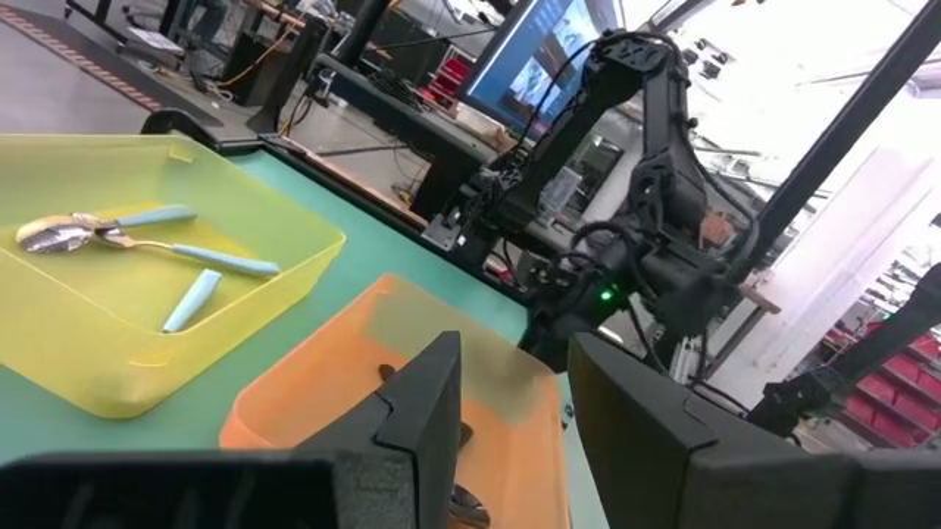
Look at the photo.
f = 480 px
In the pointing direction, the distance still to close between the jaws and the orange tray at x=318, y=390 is 21.6 cm.
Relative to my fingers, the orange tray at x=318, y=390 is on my left.
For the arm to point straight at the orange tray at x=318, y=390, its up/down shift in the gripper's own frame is 15.7 cm down.
